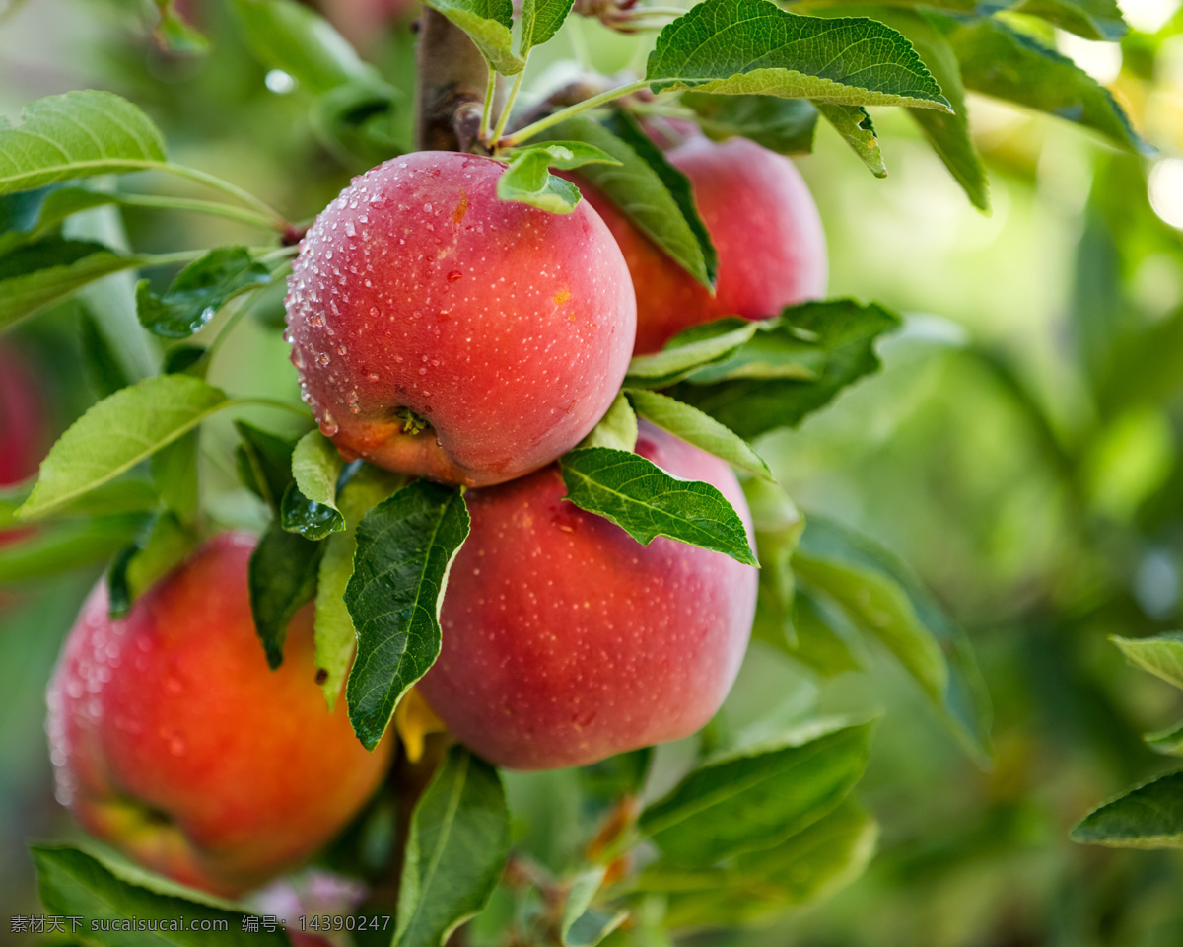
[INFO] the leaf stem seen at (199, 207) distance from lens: 36.7 cm.
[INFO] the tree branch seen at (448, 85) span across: 1.5 cm.
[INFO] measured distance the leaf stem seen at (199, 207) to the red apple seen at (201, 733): 12.7 cm.
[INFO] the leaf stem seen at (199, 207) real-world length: 3.7 cm.
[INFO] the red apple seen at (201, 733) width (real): 7.3 cm.
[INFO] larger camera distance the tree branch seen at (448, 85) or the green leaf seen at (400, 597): The tree branch.
